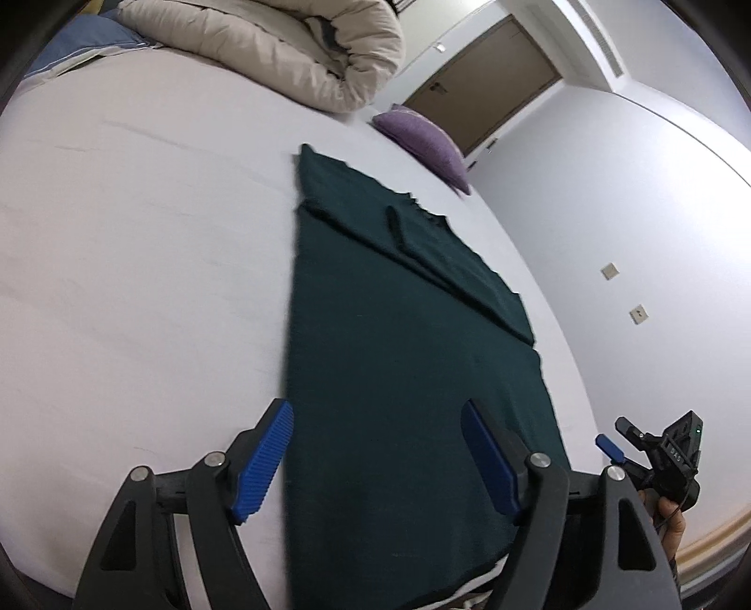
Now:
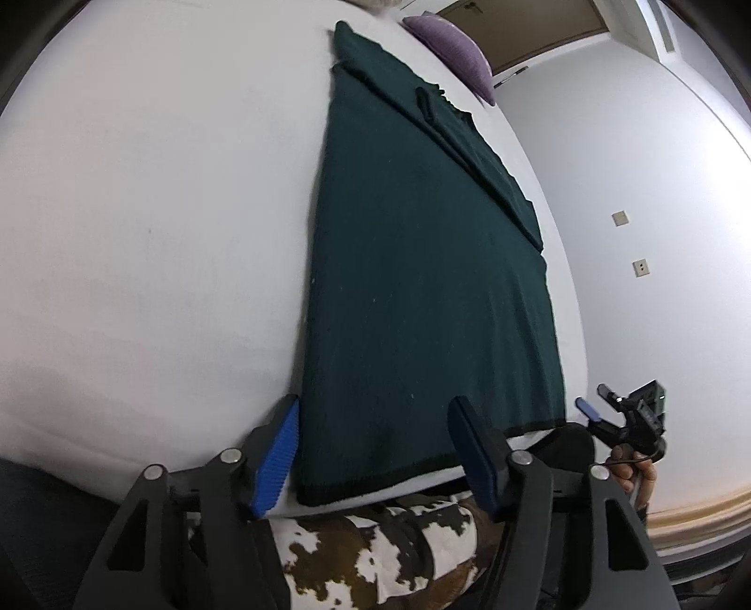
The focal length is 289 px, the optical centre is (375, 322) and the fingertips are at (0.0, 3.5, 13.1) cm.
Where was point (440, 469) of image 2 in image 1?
[433, 602]
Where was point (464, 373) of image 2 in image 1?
[454, 512]
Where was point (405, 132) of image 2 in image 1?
[376, 270]
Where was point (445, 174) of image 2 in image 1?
[422, 307]
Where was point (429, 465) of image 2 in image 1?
[417, 599]
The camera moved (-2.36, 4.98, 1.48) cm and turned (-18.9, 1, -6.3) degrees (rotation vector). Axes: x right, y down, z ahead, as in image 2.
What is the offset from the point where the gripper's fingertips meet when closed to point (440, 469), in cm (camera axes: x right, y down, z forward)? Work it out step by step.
Same point in image 1: (433, 602)
Lens distortion: large, but it mostly cancels out here
Without the rotation = (433, 602) rotated by (18.9, -1, 6.3) degrees = (396, 461)
Shift in x = 396 − 440 = -44 px
Pixels from centre = 396 − 375 = 21 px
Depth = (focal length × move right − pixels from centre × move ahead) ÷ shift = (289 × (-2.36) − 21 × 1.48) ÷ (-44) = (-682.04 − 31.08) ÷ (-44) = -713.12 ÷ (-44) = 16.2 cm
Right of the camera ≈ 4.1 cm
Down from the camera ≈ 9.2 cm
Offset = (right, down, depth) − fingertips = (4.1, 9.2, 16.2) − (0.0, 3.5, 13.1) = (4.1, 5.7, 3.1) cm
Would closing now pinch that exact spot? no
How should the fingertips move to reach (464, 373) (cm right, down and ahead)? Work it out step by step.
Same point in image 1: (454, 512)
Lens distortion: too large to triangulate
Estimated depth ≈ 20.7 cm
Right of the camera ≈ 6.7 cm
Down from the camera ≈ 3.8 cm
Offset = (right, down, depth) − fingertips = (6.7, 3.8, 20.7) − (0.0, 3.5, 13.1) = (6.7, 0.3, 7.6) cm
Would closing now pinch that exact spot? no
